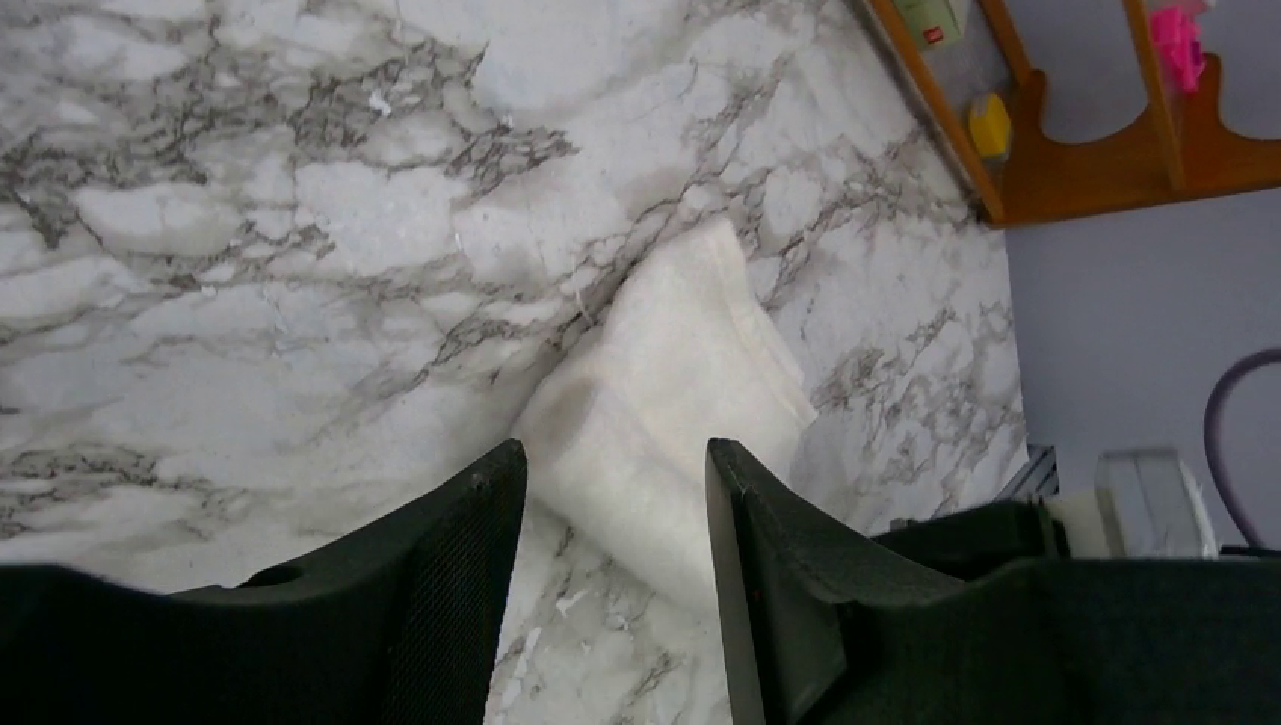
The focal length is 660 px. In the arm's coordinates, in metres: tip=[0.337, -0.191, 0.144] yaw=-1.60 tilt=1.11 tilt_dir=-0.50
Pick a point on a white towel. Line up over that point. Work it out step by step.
White towel: at (679, 378)
Where the gripper would land: (386, 432)
Gap right in the image: about 0.136 m
Gap up in the image: about 0.023 m
Image right, in the arm's axes = (cos(yaw), sin(yaw)) = (cos(-1.60), sin(-1.60)) = (-0.029, -1.000)
Image up, in the arm's axes = (-sin(yaw), cos(yaw)) = (1.000, -0.029)
Move = gap right * image right + gap up * image up = 0.136 * (-0.029, -1.000) + 0.023 * (1.000, -0.029) = (0.019, -0.137) m
Goal = tip + move = (0.337, -0.191) + (0.019, -0.137) = (0.356, -0.328) m
Length of the move = sqrt(0.019^2 + (-0.137)^2) = 0.138 m
Lined up to begin with (within 0.02 m)? 0.138 >= 0.02, so no
